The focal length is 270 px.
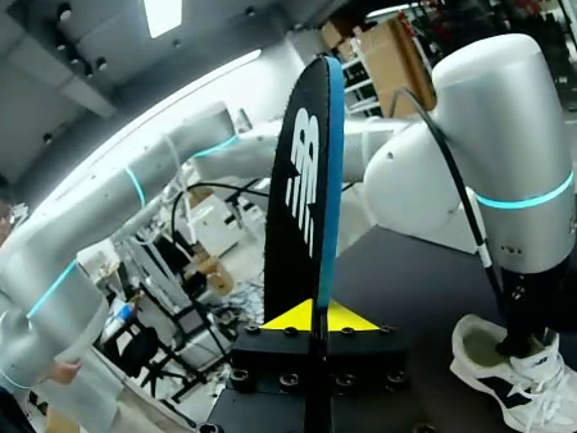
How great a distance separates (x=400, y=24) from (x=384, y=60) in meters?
0.57

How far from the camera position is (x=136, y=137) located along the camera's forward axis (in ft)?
13.29

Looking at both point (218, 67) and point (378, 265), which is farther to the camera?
point (218, 67)

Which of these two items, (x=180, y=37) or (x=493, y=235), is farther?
(x=180, y=37)

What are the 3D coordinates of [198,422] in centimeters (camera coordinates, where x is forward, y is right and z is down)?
(137.5, -65.6, 138.6)

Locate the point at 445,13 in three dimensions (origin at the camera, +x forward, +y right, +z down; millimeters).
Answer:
(2355, 1976, -2670)

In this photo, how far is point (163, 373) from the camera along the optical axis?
6.117 feet

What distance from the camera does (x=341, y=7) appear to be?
12.099ft

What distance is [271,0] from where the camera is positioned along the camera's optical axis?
149.24 inches

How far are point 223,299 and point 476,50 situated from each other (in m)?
2.71

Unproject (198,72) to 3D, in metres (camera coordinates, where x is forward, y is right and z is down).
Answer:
(4.106, -1.657, -2.485)

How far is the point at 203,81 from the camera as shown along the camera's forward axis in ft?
13.54

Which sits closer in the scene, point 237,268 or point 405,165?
point 405,165

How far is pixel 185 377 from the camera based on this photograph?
178.5 cm

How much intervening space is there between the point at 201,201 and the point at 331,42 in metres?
3.62

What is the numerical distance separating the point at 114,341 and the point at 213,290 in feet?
3.56

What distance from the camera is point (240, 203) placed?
3.20 metres

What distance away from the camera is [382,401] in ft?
0.20

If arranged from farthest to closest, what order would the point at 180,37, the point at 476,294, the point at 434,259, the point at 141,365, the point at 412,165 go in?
the point at 180,37 → the point at 141,365 → the point at 434,259 → the point at 476,294 → the point at 412,165

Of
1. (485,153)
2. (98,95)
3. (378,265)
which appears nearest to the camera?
(485,153)

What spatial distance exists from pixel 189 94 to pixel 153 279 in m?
3.47

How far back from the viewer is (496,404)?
0.794ft

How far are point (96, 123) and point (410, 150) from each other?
205.26 inches
